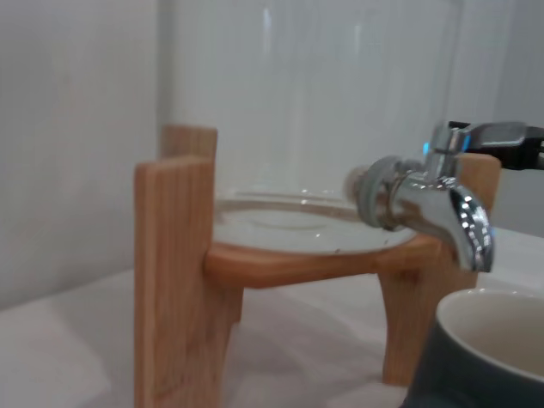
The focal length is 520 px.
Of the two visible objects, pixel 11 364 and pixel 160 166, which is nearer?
pixel 160 166

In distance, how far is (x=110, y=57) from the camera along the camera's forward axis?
1.343 feet

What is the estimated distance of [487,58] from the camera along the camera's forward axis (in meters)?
0.928

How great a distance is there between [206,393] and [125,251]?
24.6 centimetres

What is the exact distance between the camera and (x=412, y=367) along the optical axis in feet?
1.025

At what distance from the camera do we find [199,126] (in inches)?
9.09

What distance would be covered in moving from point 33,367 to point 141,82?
0.237m

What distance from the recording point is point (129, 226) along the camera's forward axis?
1.523 feet

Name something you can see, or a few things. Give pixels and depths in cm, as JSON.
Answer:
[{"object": "faucet", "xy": [443, 200], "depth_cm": 20.6}]

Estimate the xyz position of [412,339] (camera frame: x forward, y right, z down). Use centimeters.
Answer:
(30.8, 8.2, 7.9)

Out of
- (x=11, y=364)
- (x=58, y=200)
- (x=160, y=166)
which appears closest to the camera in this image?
(x=160, y=166)

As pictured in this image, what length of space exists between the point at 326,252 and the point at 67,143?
25.5cm

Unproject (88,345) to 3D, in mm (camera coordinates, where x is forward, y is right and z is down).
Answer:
(341, -120, 92)

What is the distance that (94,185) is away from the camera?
42.5cm

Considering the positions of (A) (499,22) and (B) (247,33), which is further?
(A) (499,22)

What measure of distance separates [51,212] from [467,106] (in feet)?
2.415

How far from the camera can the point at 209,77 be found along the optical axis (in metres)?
0.224

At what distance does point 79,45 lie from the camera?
387 millimetres
